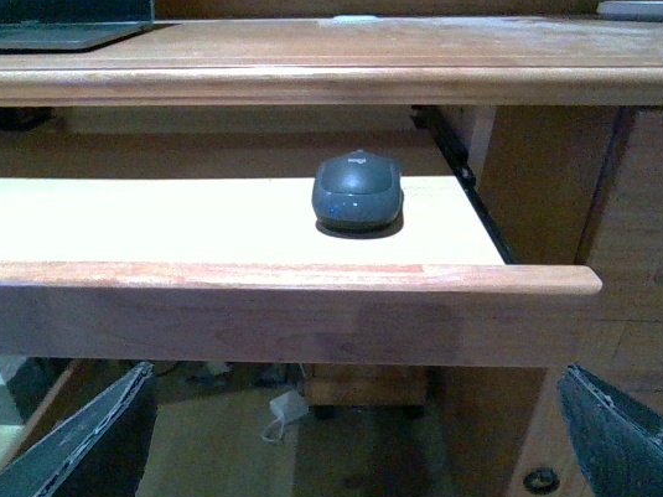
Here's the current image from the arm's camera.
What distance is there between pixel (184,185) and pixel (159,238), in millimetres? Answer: Close to 92 mm.
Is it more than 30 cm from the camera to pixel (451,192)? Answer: yes
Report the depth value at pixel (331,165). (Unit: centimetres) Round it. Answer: About 33 cm from the camera.
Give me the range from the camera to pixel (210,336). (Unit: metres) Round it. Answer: 0.25 m from the camera.
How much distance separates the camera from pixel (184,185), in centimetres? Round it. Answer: Around 40 cm.
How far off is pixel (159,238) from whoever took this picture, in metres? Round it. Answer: Its depth is about 0.32 m.
